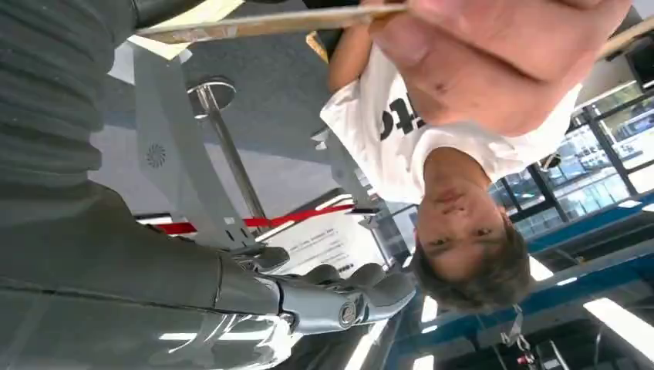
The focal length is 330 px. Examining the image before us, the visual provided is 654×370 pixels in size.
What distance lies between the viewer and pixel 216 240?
1.241 meters

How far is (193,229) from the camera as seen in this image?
1.266m

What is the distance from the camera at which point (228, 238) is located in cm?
125.2
